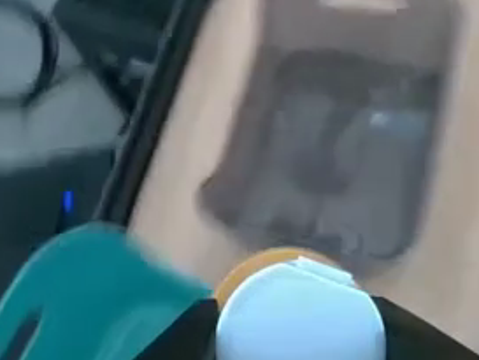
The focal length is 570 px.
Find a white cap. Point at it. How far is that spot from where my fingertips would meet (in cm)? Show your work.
Where the fingertips would meet: at (285, 317), depth ≈ 11.0 cm
White cap: at (300, 329), depth ≈ 8.6 cm
Forward = object depth − fingertip depth = 8.6 − 11.0 = -2.4 cm
Right of the fingertips ≈ 0.0 cm
Down from the fingertips ≈ -0.2 cm
Straight-line distance = √(forward² + right² + down²) = √((-2.4)² + 0.0² + (-0.2)²) = 2.4 cm
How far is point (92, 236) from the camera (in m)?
0.342
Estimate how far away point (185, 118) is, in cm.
47.8
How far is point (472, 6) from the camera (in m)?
0.466
